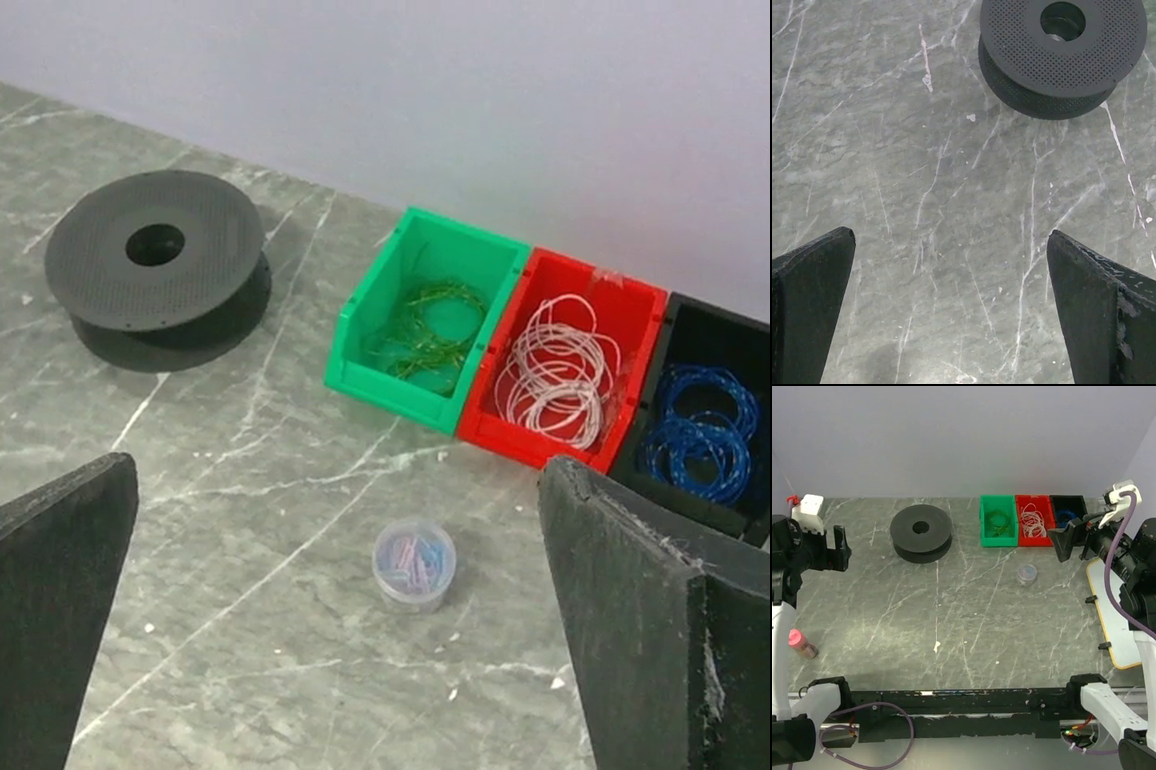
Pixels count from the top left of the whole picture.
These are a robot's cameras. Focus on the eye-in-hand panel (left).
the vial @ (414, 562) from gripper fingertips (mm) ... 369
